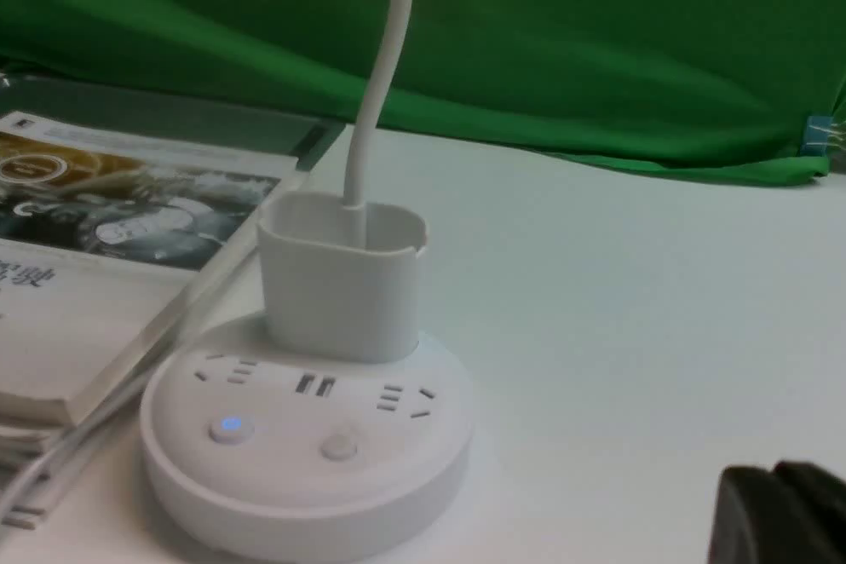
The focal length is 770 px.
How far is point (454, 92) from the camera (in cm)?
62.5
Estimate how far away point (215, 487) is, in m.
0.271
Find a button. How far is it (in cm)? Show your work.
Position in the image: (232, 428)
Endpoints: (210, 430), (253, 430)
Apparent size = 253 - 210 = 43 px
Real size ≈ 1.5 cm
Depth = focal length × real size / apparent size = 770 × 1.5 / 43 = 26.9 cm
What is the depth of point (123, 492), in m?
0.296
